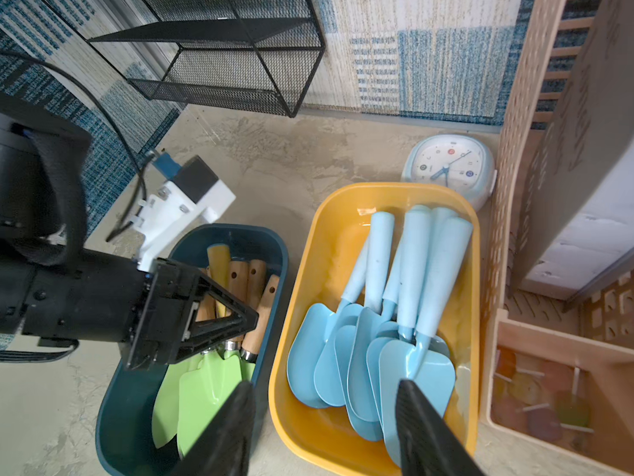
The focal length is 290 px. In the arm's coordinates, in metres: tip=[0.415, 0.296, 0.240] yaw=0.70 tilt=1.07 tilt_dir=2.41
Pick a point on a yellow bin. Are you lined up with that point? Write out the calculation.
Yellow bin: at (318, 435)
Spot straight below the gripper: (380, 430)
Offset right in the picture: about -0.053 m
Offset up in the picture: about -0.004 m
Picture right, in the arm's axes = (cos(yaw), sin(yaw)) = (cos(0.70), sin(0.70)) = (0.765, 0.644)
Picture up, in the arm's axes = (-sin(yaw), cos(yaw)) = (-0.644, 0.765)
Move = offset right * picture right + offset up * picture up = -0.053 * (0.765, 0.644) + (-0.004) * (-0.644, 0.765) = (-0.038, -0.037) m
Goal = tip + move = (0.415, 0.296) + (-0.038, -0.037) = (0.377, 0.259) m
Length of the move = sqrt((-0.038)^2 + (-0.037)^2) = 0.053 m
Lined up (within 0.02 m)? 0.053 >= 0.02, so no
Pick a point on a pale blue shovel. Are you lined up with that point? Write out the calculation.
Pale blue shovel: at (408, 361)
Spot straight below the gripper: (380, 430)
Offset right in the picture: about 0.030 m
Offset up in the picture: about 0.048 m
Picture right, in the arm's axes = (cos(yaw), sin(yaw)) = (cos(0.70), sin(0.70)) = (0.765, 0.644)
Picture up, in the arm's axes = (-sin(yaw), cos(yaw)) = (-0.644, 0.765)
Move = offset right * picture right + offset up * picture up = 0.030 * (0.765, 0.644) + 0.048 * (-0.644, 0.765) = (-0.008, 0.056) m
Goal = tip + move = (0.415, 0.296) + (-0.008, 0.056) = (0.407, 0.352) m
Length of the move = sqrt((-0.008)^2 + 0.056^2) = 0.057 m
Lined up (within 0.02 m)? 0.057 >= 0.02, so no
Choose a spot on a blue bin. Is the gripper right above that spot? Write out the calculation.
Blue bin: at (138, 464)
Spot straight below the gripper: (380, 430)
Offset right in the picture: about -0.239 m
Offset up in the picture: about -0.026 m
Picture right, in the arm's axes = (cos(yaw), sin(yaw)) = (cos(0.70), sin(0.70)) = (0.765, 0.644)
Picture up, in the arm's axes = (-sin(yaw), cos(yaw)) = (-0.644, 0.765)
Move = offset right * picture right + offset up * picture up = -0.239 * (0.765, 0.644) + (-0.026) * (-0.644, 0.765) = (-0.166, -0.174) m
Goal = tip + move = (0.415, 0.296) + (-0.166, -0.174) = (0.249, 0.122) m
Length of the move = sqrt((-0.166)^2 + (-0.174)^2) = 0.240 m
Lined up (within 0.02 m)? 0.240 >= 0.02, so no
